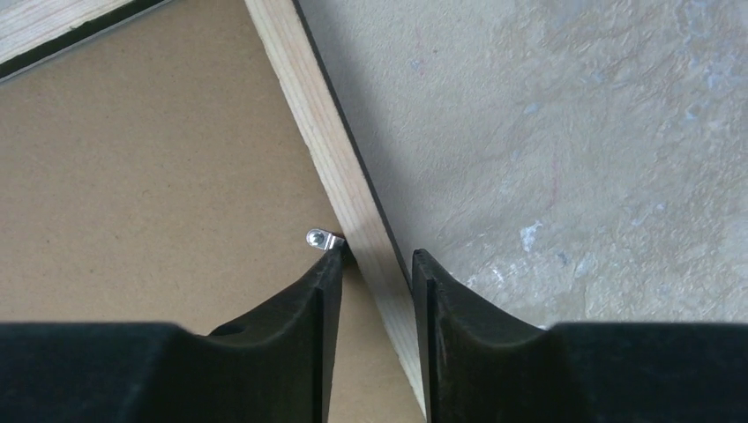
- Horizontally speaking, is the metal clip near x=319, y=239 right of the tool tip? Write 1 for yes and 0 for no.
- 0
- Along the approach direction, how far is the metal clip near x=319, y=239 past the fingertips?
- Close to 1.0 centimeters.
